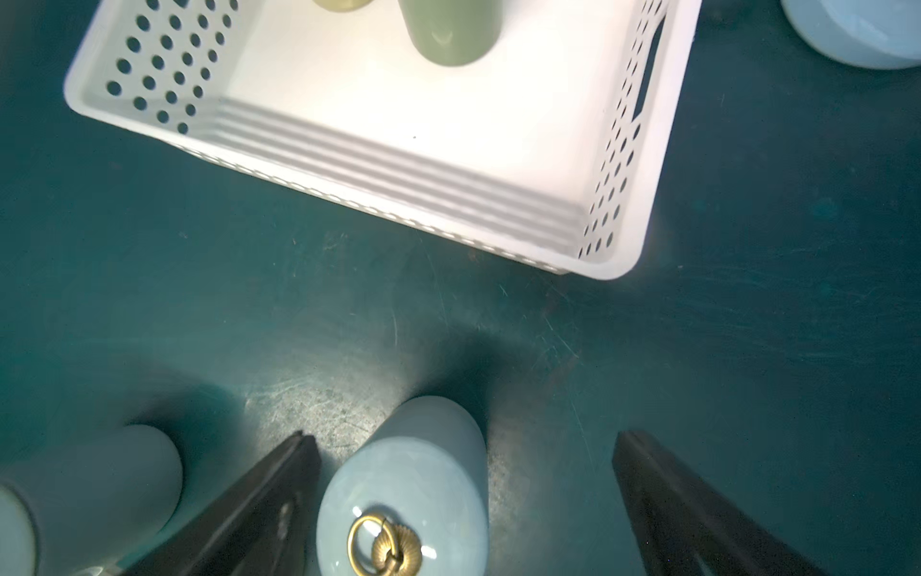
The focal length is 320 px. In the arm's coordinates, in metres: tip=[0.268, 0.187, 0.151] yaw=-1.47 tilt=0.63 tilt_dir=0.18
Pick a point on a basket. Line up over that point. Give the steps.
Basket: pixel (618, 164)
Where the gripper would land: (479, 383)
Gap right in the image ≈ 0.090 m
Gap up in the image ≈ 0.134 m
Image right, in the arm's axes = (cos(yaw), sin(yaw)) = (cos(-1.47), sin(-1.47)) = (0.101, -0.995)
Image up, in the arm's axes = (-sin(yaw), cos(yaw)) = (0.995, 0.101)
Move = gap right × image right + gap up × image up = 0.090 × (0.101, -0.995) + 0.134 × (0.995, 0.101) = (0.142, -0.076) m
New position = tip + move = (0.268, 0.187) + (0.142, -0.076) = (0.410, 0.111) m
Length of the move = √(0.142² + (-0.076)²) = 0.161 m
Already lined up (within 0.02 m)? 0.161 ≥ 0.02, so no
